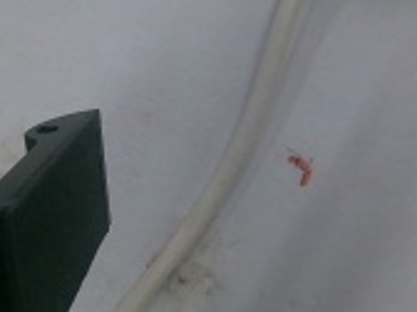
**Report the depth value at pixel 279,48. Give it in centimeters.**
18.5 centimeters

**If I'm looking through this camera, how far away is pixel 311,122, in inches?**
7.2 inches

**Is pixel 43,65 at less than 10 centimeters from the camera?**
no

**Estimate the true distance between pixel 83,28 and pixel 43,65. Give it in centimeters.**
2.0 centimeters

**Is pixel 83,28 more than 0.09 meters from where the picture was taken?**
yes

